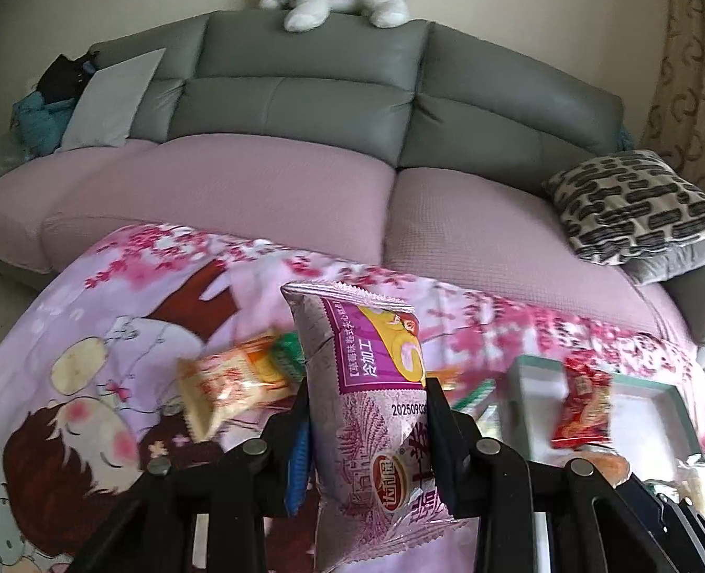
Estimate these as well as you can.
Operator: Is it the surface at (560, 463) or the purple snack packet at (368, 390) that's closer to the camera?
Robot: The purple snack packet at (368, 390) is in front.
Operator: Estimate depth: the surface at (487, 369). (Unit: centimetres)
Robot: Looks like 28.5cm.
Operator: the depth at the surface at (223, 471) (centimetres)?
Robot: That's 6.5cm.
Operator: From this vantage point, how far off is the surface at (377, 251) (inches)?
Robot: Looks like 19.6in.
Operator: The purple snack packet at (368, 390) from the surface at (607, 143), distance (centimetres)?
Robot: It comes to 125.9cm.
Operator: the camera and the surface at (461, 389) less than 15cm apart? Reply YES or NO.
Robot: NO
